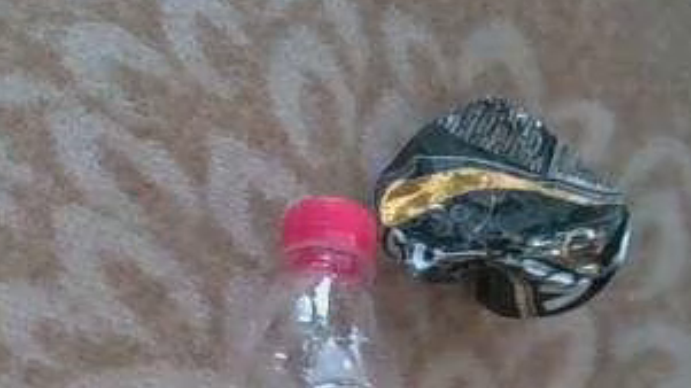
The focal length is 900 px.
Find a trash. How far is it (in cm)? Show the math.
Pixel: (492, 203)
Opposite edges: (412, 140), (589, 297)
Size in pixels = sqrt((589 - 412)**2 + (297 - 140)**2) = 237 px
Physical size ~ 9.2 cm
Depth = focal length * physical size / size in pixels = 900 * 9.2 / 237 = 34.9 cm
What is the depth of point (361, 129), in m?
0.37
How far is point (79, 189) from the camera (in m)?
0.32
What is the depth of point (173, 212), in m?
0.33
